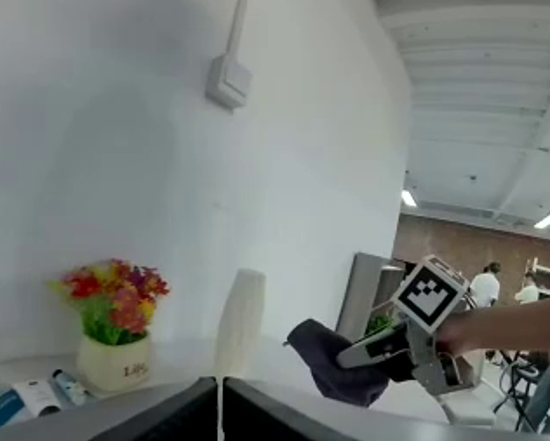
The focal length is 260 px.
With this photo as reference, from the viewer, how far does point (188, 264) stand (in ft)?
1.710

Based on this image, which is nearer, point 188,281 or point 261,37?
point 188,281

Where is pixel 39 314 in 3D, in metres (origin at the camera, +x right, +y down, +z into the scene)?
(-0.356, 0.140, 0.284)

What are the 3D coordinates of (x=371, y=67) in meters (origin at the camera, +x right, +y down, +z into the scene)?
(0.512, -0.778, 1.274)

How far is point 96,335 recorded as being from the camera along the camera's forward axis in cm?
30.1

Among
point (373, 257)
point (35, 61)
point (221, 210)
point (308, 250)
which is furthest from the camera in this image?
point (373, 257)

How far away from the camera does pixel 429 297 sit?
0.958ft

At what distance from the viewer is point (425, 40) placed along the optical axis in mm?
1652

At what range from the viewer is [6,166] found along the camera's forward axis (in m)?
0.239

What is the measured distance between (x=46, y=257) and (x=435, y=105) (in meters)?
3.028

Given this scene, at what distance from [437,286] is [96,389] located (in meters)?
0.472

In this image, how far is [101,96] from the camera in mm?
340

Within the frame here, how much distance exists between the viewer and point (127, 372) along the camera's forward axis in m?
0.307

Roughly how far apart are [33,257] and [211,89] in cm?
44.5

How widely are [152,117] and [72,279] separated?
30.4 centimetres

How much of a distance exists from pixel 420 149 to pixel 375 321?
8.524ft

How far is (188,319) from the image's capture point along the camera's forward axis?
538mm

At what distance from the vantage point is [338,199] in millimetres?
1081

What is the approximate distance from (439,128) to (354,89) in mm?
2201

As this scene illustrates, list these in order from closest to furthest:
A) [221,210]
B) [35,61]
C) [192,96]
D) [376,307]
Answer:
[35,61], [192,96], [221,210], [376,307]

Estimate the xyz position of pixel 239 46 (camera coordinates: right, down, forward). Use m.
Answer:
(-0.067, -0.407, 0.560)

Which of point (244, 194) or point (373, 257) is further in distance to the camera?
point (373, 257)

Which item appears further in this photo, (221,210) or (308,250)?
(308,250)
